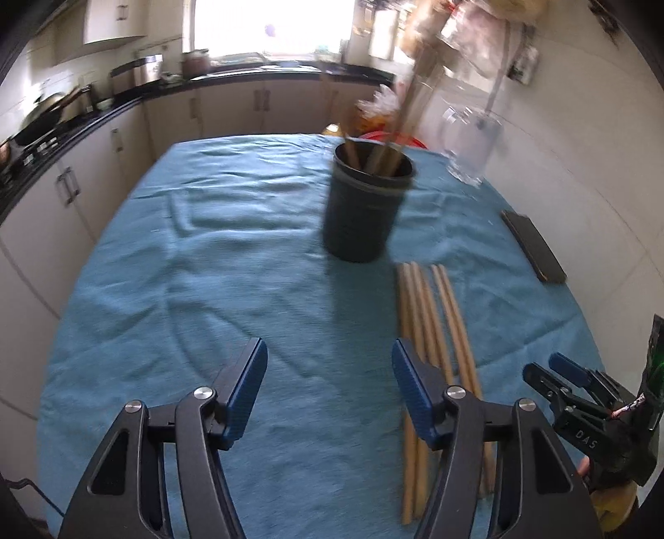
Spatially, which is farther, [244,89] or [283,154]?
[244,89]

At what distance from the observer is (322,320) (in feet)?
0.69

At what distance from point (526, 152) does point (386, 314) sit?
0.59 meters

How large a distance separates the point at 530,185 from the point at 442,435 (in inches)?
25.51

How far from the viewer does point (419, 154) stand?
0.49m

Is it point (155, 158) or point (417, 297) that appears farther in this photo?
point (155, 158)

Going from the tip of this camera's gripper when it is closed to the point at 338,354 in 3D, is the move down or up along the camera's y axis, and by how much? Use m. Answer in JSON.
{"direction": "down", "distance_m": 0.026}

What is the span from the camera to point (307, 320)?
209 mm

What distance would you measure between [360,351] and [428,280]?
11.0 cm

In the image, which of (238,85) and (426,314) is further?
(238,85)

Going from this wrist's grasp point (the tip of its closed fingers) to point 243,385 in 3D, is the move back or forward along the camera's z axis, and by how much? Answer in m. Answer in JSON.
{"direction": "back", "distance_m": 0.049}

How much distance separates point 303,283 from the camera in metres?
0.23

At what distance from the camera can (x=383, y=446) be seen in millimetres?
147

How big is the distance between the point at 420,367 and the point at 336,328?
4.73 inches

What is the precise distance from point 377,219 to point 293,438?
0.608ft

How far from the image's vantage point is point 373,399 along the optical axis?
17.1 centimetres

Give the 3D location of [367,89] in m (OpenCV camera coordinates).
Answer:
(0.203, -1.013, 1.102)

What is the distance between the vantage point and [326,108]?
118.2 centimetres

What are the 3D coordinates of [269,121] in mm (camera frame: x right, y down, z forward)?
(-335, -857, 1201)

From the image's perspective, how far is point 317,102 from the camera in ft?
3.76

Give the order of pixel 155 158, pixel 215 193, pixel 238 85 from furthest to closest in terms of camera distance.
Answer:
pixel 155 158 → pixel 238 85 → pixel 215 193

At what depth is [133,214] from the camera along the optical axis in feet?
0.88

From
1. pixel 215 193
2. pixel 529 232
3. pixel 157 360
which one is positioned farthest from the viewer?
pixel 529 232

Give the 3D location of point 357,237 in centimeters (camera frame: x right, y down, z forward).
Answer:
(2.5, -3.5, 23.3)

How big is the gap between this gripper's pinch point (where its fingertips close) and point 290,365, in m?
0.07

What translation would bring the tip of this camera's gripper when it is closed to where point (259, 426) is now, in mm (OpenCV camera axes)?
(-48, 68, 17)

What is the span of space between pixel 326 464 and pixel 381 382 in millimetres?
75
